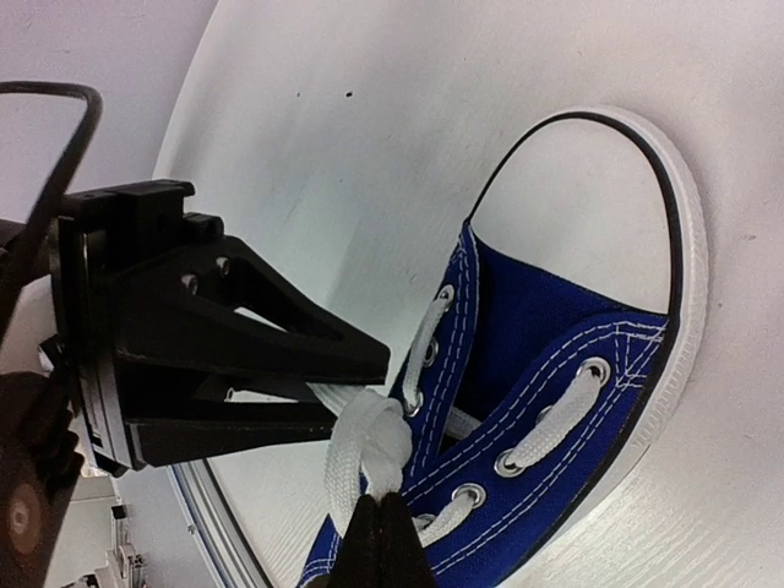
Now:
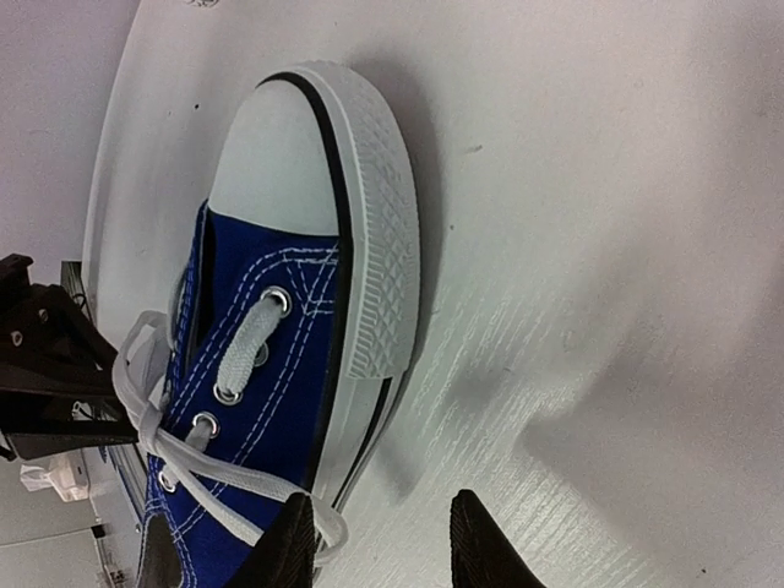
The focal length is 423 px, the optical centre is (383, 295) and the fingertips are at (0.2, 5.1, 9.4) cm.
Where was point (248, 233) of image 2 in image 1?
[570, 294]
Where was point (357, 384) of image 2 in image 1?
[633, 451]
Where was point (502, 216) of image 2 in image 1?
[766, 305]
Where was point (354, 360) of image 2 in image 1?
[643, 431]
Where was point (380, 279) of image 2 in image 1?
[687, 358]
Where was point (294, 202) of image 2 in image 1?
[636, 275]
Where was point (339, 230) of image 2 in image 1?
[669, 309]
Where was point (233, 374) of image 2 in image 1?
[535, 448]
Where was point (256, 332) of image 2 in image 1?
[576, 406]
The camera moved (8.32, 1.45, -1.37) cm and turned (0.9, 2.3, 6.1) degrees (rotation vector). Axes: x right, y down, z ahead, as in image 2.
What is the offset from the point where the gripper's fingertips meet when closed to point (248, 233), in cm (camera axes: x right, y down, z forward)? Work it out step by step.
Match in image 1: (570, 294)
Lens distortion: small
Corrected for the turn = (570, 294) rotated by (-0.9, -2.3, -6.1) degrees = (549, 282)
Shift in x = 549 − 248 = 301 px
Pixels from centre = 549 − 383 = 166 px
Depth = (focal length × move right − pixels from centre × move ahead) ÷ shift = (423 × 8.32 − 166 × (-1.37)) ÷ 301 = (3519.36 − (-227.42)) ÷ 301 = 3746.78 ÷ 301 = 12.4 cm
Right of the camera ≈ -4.2 cm
Down from the camera ≈ -1.9 cm
From the fingertips = (right, down, depth) − fingertips = (-4.2, -1.9, 12.4) − (0.2, 5.1, 9.4) = (-4.4, -7.0, 3.0) cm
Between the fingers? no
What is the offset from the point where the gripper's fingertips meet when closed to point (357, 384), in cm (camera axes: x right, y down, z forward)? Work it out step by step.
Match in image 1: (633, 451)
Lens distortion: too large to triangulate
Estimated depth ≈ 12.2 cm
Right of the camera = (x − centre x) × depth ÷ focal length = (357 − 383) × 12.2 ÷ 423 = -0.7 cm
Down from the camera = (y − centre y) × depth ÷ focal length = (384 − 295) × 12.2 ÷ 423 = 2.6 cm
From the fingertips = (right, down, depth) − fingertips = (-0.7, 2.6, 12.2) − (0.2, 5.1, 9.4) = (-0.9, -2.5, 2.8) cm
Between the fingers? no
